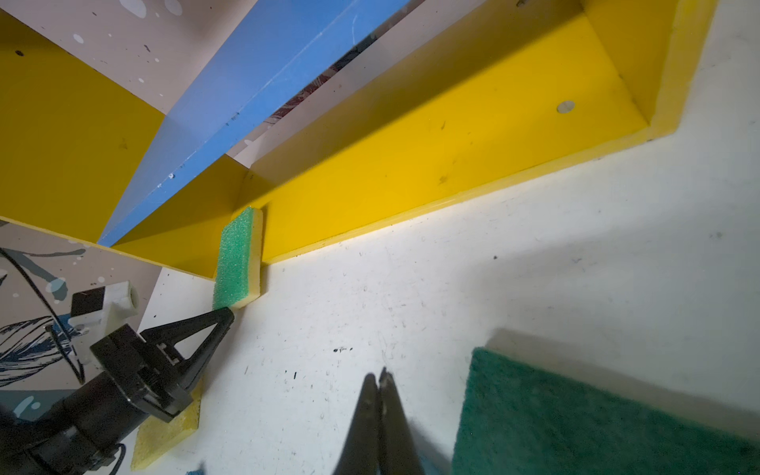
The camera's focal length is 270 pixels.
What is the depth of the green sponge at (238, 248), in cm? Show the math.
True size ~ 12.4 cm
Opposite edges: (236, 309), (240, 214)
Apparent size = sqrt((240 - 236)**2 + (309 - 214)**2) = 95 px
Depth = focal length * true size / apparent size = 270 * 12.4 / 95 = 35.2 cm
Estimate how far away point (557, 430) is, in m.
0.116
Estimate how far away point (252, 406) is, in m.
0.263
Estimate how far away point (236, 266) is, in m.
0.328
